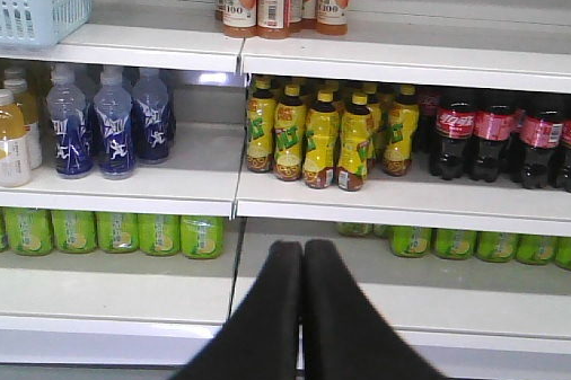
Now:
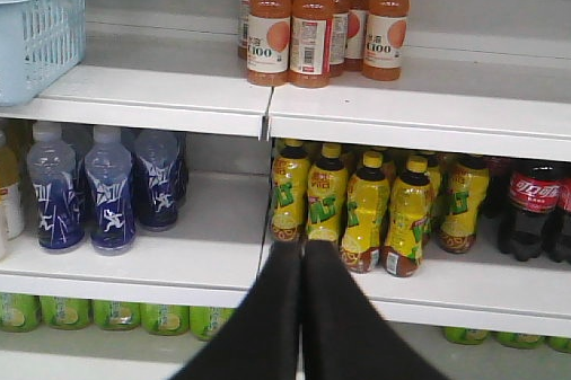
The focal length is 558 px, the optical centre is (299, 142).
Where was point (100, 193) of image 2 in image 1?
[108, 127]
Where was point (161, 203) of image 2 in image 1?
[156, 140]
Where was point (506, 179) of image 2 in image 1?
[433, 117]
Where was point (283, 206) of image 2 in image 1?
[256, 139]
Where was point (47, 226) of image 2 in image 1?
[64, 155]
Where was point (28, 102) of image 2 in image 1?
[53, 46]
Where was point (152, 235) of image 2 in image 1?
[149, 166]
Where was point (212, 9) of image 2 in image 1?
out of view
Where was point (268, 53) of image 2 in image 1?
[239, 11]
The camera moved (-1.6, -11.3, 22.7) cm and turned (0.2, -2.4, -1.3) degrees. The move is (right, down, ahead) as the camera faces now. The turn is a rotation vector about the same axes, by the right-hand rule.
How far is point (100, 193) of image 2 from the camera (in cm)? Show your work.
In image 1: (108, 127)
Lens distortion: small
Corrected for the turn = (108, 127) rotated by (-0.2, 2.4, 1.3) degrees = (134, 125)
Parallax in y = 125 - 193 = -68 px
Pixels from centre = 125 - 142 = -17 px
Depth = (focal length · move down - pixels from centre · move ahead) / parallax = (558 · (-11.3) - (-17) · 22.7) / (-68) = (-6305.4 - (-385.9)) / (-68) = -5919.5 / (-68) = 87.1 cm
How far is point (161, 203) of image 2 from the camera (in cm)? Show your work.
In image 1: (156, 140)
Lens distortion: small
Corrected for the turn = (156, 140) rotated by (-0.2, 2.4, 1.3) degrees = (181, 139)
Parallax in y = 139 - 203 = -64 px
Pixels from centre = 139 - 142 = -3 px
Depth = (focal length · move down - pixels from centre · move ahead) / parallax = (558 · (-11.3) - (-3) · 22.7) / (-64) = (-6305.4 - (-68.1)) / (-64) = -6237.3 / (-64) = 97.5 cm
